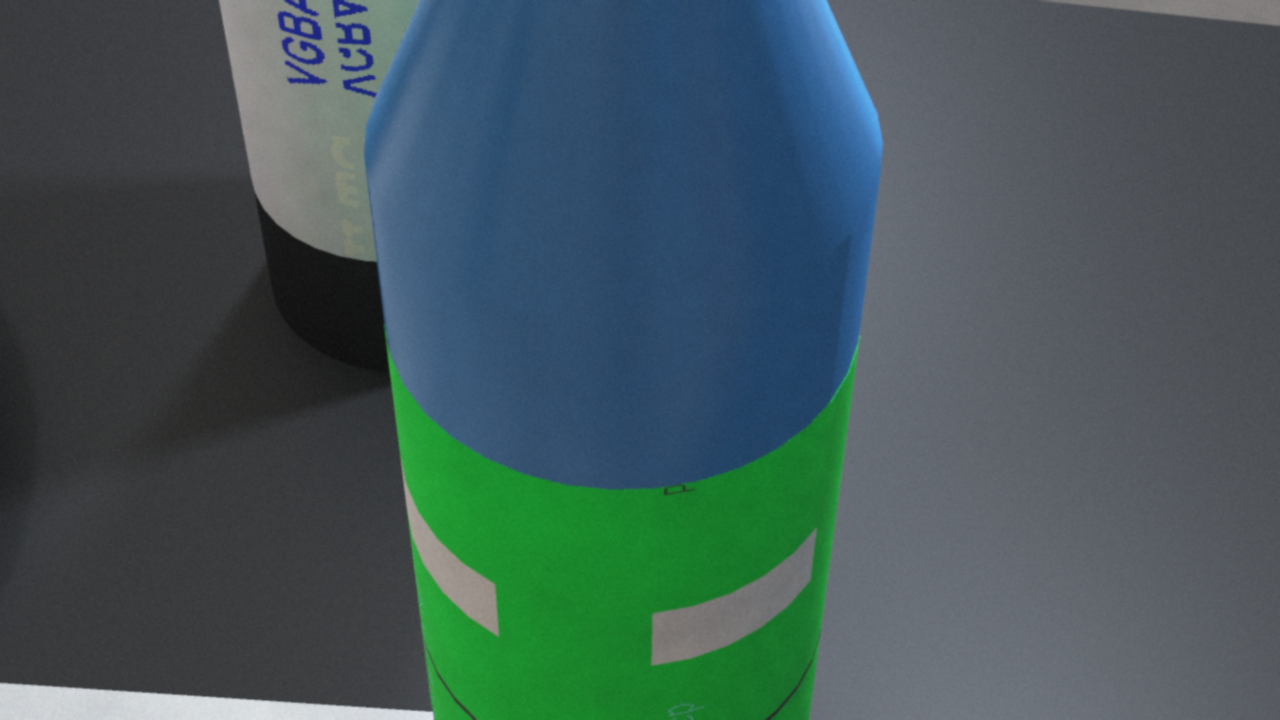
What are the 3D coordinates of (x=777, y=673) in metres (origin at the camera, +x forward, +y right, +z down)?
(0.355, 0.024, 0.055)

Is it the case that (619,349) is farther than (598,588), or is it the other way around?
(598,588)

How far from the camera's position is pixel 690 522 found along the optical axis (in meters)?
0.306

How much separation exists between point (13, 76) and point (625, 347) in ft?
1.227

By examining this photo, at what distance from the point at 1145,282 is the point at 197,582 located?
0.847 ft

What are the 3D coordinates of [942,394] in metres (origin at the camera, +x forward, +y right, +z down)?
(0.512, 0.077, 0.009)

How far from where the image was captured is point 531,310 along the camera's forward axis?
27.3 cm

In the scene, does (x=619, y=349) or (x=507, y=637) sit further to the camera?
(x=507, y=637)

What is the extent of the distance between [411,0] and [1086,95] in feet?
0.790

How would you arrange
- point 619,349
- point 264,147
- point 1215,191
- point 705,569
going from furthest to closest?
1. point 1215,191
2. point 264,147
3. point 705,569
4. point 619,349

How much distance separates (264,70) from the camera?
1.487ft

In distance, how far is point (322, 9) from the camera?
43.0 cm

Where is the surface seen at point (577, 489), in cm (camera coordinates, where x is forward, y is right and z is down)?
(29.9, -0.9, 1.9)

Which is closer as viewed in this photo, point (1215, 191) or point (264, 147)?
point (264, 147)

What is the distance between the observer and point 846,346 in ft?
1.005

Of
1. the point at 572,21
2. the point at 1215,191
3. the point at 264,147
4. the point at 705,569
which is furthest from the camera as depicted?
the point at 1215,191

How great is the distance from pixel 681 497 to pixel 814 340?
0.032m

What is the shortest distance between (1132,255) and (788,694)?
0.227 meters

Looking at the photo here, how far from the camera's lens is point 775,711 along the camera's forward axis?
0.365 meters

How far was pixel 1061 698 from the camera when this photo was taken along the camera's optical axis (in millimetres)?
452

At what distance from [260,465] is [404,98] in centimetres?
23.2

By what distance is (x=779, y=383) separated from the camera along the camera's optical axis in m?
0.292

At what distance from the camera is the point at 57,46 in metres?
0.601
